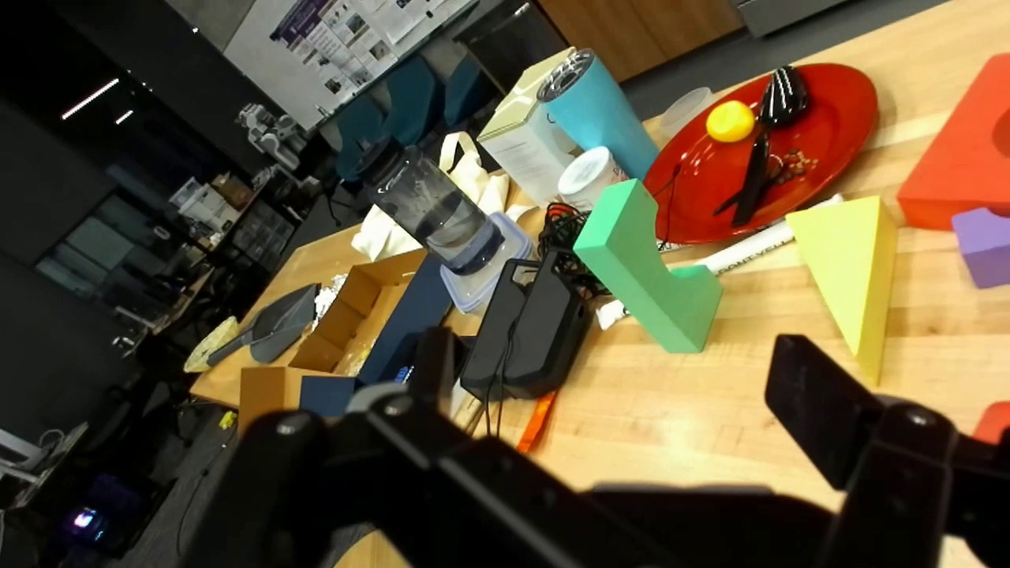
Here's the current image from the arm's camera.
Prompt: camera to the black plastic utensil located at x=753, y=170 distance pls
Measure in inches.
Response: 23.2 inches

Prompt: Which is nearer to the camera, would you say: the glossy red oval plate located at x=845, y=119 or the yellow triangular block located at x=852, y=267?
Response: the yellow triangular block

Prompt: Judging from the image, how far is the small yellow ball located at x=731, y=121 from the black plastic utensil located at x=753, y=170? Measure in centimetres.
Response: 10.4 centimetres

